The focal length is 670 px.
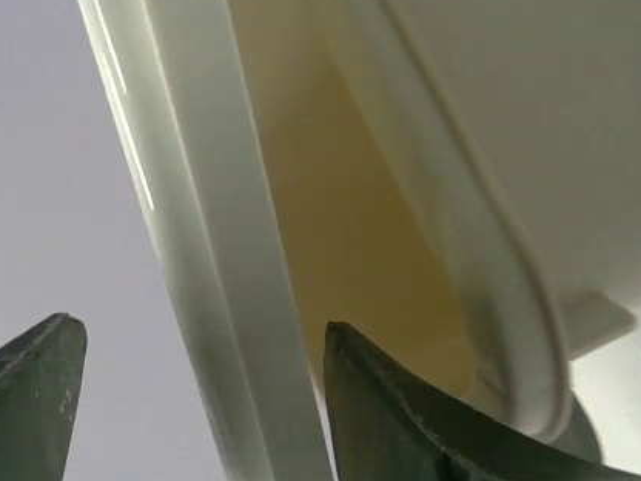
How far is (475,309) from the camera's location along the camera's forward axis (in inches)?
4.44

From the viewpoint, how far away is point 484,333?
0.373ft

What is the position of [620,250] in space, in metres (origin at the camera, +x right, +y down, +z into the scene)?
(0.055, 0.002, 0.134)

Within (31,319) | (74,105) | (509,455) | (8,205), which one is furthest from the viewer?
(74,105)

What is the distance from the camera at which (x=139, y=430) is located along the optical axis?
1.809 ft

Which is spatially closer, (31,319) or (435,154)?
(435,154)

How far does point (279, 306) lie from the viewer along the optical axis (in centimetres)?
10.0

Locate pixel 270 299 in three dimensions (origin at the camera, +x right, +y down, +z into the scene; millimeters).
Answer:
(-8, 9, 99)

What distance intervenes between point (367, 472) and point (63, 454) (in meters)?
0.061

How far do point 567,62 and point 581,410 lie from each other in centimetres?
30.1

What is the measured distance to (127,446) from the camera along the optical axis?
545 millimetres

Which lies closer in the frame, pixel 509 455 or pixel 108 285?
pixel 509 455

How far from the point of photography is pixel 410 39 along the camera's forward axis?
0.112 m

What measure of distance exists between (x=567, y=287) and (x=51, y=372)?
0.309ft

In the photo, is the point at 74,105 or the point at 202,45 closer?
the point at 202,45

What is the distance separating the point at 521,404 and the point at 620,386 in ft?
0.877

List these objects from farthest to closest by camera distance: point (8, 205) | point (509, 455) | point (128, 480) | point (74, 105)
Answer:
point (74, 105) > point (8, 205) > point (128, 480) > point (509, 455)

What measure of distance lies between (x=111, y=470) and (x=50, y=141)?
33.0cm

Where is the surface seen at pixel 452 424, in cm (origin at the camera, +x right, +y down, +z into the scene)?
(1.7, 2.4, 8.9)

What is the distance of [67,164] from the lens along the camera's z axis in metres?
0.638

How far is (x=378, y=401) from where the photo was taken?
0.099 m

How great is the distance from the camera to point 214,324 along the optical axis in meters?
0.098

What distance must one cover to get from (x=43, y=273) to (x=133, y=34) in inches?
22.15
